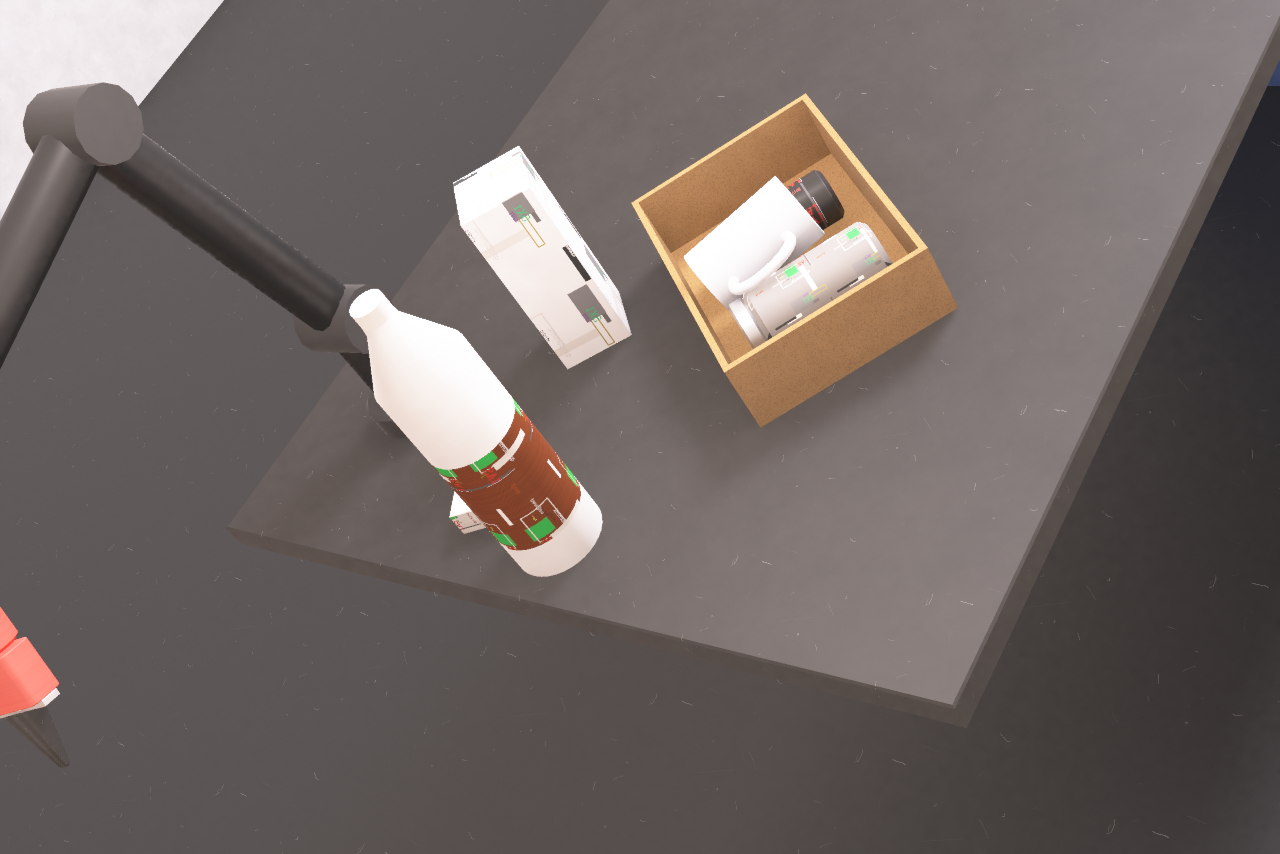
Tell me how wide the bottle is. [metres] Number only.

0.09

Give the true size of the box seen at (541, 257) along its longest axis. [metres] Number only.

0.21

Length of the mug (metres)? Number only.

0.11

how wide would u say the box seen at (541, 257) is
[metres] Number only.

0.09

Please tell me how long the jar is. [metres] Number only.

0.14

Looking at the jar, how wide is it (metres)? Number only.

0.05

